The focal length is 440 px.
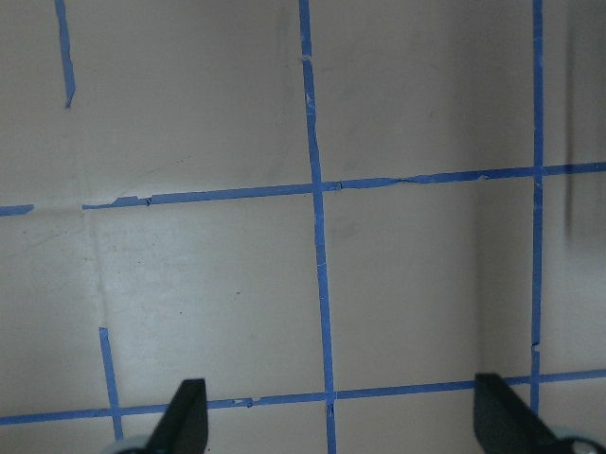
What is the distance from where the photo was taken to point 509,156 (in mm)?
466

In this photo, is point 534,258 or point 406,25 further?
point 534,258

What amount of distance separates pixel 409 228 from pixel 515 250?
4.76 inches

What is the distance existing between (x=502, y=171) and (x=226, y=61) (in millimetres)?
312

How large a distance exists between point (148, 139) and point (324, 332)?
0.926ft

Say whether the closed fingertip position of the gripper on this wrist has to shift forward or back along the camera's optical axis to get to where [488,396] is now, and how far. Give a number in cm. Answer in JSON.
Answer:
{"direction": "back", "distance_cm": 2.6}

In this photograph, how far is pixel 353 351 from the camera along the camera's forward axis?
496 mm

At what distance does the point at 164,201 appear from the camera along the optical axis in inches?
18.35

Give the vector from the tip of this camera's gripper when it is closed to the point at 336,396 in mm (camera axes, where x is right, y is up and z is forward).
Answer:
(21, -140, 345)

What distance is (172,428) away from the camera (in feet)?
0.372

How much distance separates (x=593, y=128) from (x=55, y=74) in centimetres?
56.3

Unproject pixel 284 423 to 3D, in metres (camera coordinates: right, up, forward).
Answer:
(-0.028, -0.232, 0.508)

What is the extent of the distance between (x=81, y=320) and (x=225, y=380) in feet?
0.569

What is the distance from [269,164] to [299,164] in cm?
3.2

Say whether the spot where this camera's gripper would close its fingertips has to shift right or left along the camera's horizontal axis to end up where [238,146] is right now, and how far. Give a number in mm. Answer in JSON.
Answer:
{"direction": "left", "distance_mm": 85}

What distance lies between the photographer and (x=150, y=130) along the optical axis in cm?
45.4

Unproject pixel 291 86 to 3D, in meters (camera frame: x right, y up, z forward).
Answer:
(-0.018, 0.142, 0.450)

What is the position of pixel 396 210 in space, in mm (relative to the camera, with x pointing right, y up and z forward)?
(95, 15, 472)

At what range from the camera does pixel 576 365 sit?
50.4cm

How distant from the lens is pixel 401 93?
1.488 feet

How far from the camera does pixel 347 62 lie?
44.8 centimetres

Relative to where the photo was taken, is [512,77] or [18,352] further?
[18,352]

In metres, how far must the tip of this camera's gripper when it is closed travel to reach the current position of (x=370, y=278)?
0.329

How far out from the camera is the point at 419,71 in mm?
450

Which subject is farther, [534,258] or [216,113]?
[534,258]
